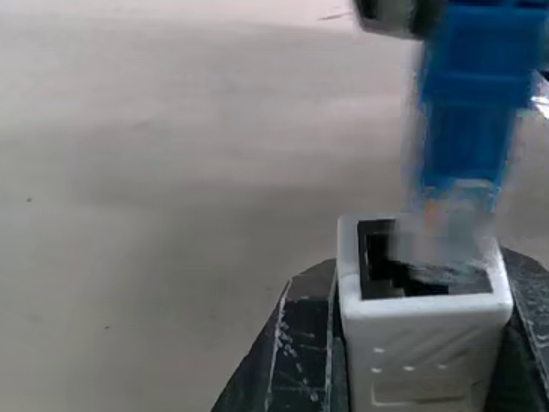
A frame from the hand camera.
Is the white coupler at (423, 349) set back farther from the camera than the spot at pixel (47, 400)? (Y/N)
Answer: N
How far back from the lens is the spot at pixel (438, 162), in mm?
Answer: Depth: 65 millimetres.
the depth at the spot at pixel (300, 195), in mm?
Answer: The depth is 202 millimetres.
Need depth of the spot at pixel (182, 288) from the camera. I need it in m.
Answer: Roughly 0.166 metres from the viewpoint.
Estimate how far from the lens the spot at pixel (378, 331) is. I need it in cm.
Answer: About 7.1 centimetres from the camera.
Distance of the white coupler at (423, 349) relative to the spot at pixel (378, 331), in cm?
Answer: Roughly 0.7 centimetres.
